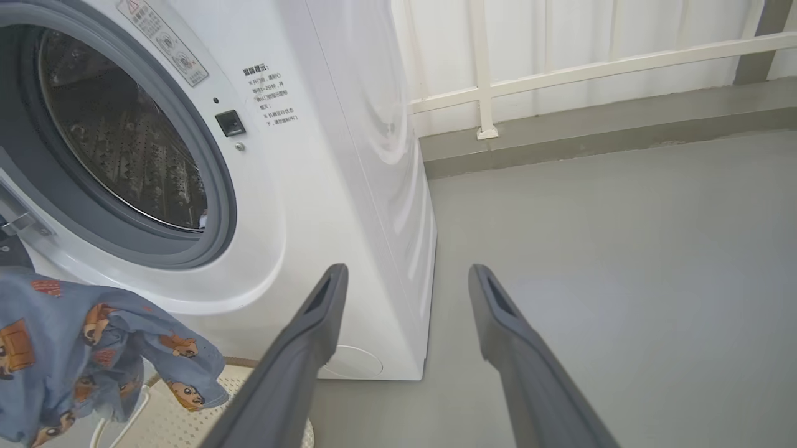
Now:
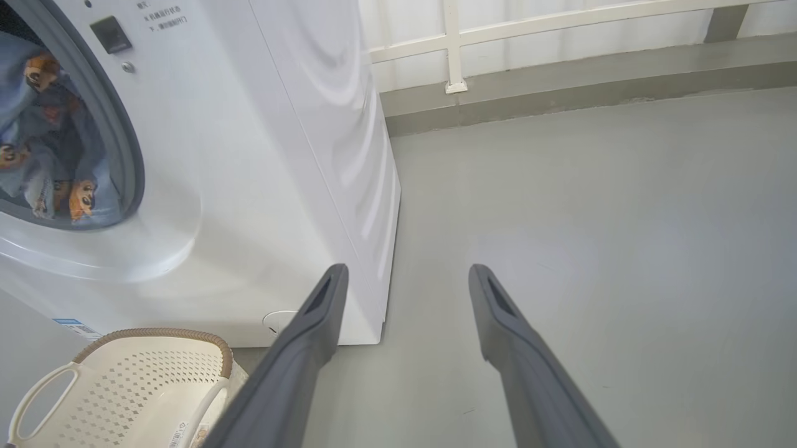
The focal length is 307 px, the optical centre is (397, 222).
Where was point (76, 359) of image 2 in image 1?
[148, 383]
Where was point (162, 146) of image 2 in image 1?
[256, 203]
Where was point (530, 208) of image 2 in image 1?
[564, 250]
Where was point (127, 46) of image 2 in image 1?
[242, 131]
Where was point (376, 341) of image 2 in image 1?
[419, 377]
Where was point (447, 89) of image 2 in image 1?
[479, 136]
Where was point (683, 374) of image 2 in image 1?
[727, 421]
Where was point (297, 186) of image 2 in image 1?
[364, 238]
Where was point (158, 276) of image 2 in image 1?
[232, 309]
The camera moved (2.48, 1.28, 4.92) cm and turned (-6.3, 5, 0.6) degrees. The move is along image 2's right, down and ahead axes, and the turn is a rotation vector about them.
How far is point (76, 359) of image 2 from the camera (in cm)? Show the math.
In image 1: (148, 383)
Lens distortion: too large to triangulate
Estimated depth ≈ 41.4 cm
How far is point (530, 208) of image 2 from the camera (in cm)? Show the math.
In image 1: (564, 250)
Lens distortion: small
With the camera's turn undone = (564, 250) rotated by (6.3, -5, -0.6) degrees = (530, 214)
Parallax in y = 214 − 208 = 6 px, too small to triangulate
Estimated depth ≈ 64.9 cm
